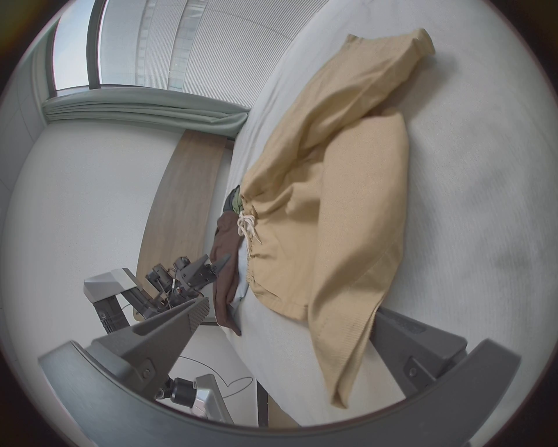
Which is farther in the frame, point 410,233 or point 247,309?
point 247,309

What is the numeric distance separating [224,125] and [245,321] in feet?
4.203

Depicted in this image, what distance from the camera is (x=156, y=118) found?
820 millimetres

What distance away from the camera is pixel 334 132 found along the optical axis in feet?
0.485

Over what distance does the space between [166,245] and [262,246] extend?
81.1 centimetres

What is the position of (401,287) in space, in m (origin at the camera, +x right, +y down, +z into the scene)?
(0.096, 0.048, 0.091)

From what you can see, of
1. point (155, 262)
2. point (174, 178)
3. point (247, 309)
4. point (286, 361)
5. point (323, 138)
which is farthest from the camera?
point (174, 178)

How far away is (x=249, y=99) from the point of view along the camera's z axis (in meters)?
0.975

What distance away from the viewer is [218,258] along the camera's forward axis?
20.05 inches

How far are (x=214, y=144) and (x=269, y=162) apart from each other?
121.0cm

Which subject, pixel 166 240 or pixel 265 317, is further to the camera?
pixel 166 240

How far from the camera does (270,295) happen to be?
0.231 metres

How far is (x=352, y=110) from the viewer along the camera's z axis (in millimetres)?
113

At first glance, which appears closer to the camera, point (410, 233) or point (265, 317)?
point (410, 233)

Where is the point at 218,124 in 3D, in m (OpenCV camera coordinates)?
(-0.475, -0.787, 1.012)

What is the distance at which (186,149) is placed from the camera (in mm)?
1009

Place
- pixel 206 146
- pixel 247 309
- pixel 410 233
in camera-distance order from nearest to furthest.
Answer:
pixel 410 233 → pixel 247 309 → pixel 206 146

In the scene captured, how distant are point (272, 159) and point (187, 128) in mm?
1260

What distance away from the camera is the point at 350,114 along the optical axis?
11.7 centimetres

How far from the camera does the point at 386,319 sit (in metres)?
0.054

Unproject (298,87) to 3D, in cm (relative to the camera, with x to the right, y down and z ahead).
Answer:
(5.3, -35.0, 30.0)

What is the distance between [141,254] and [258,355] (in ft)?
2.938

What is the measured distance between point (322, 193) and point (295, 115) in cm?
18.8
